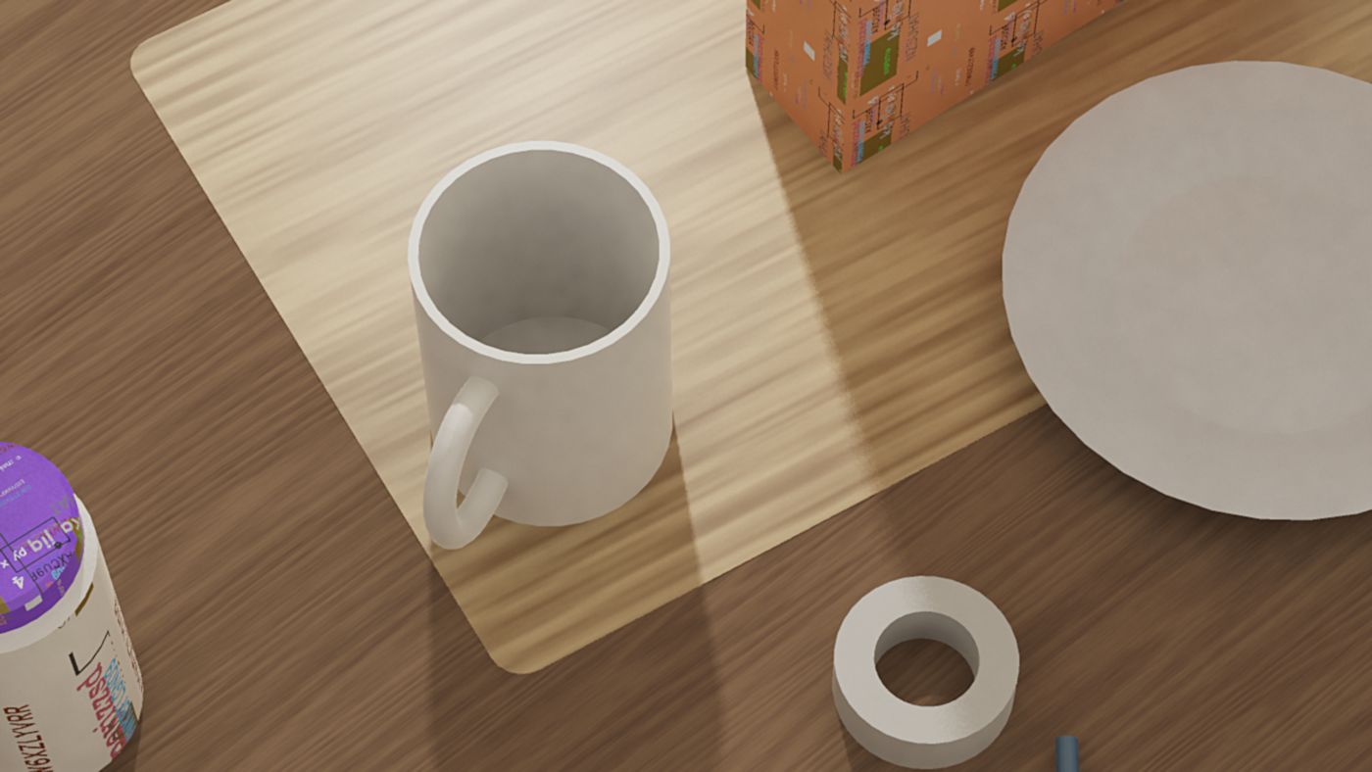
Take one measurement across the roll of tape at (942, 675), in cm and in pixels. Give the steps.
True size ≈ 5.5 cm
Opposite edges: (834, 656), (1014, 688)
Size in the image = √((1014 - 834)² + (688 - 656)²) = 183 px
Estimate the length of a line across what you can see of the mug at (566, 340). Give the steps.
True size ≈ 7.5 cm
Opposite edges: (421, 349), (670, 334)
Size in the image = √((670 - 421)² + (349 - 334)²) = 249 px
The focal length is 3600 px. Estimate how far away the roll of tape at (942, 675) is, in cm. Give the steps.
Depth = focal length · true size / size in the image = 3600 · 5.5 / 183 = 108.2 cm
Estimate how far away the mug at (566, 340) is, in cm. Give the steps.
Depth = focal length · true size / size in the image = 3600 · 7.5 / 249 = 108.4 cm
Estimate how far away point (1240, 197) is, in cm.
118.7
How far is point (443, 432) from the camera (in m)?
1.050
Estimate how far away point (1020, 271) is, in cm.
115.9
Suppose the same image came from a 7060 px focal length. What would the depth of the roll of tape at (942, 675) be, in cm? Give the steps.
Depth = focal length · true size / size in the image = 7060 · 5.5 / 183 = 212.2 cm
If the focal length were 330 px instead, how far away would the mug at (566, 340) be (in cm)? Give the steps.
Depth = focal length · true size / size in the image = 330 · 7.5 / 249 = 9.9 cm
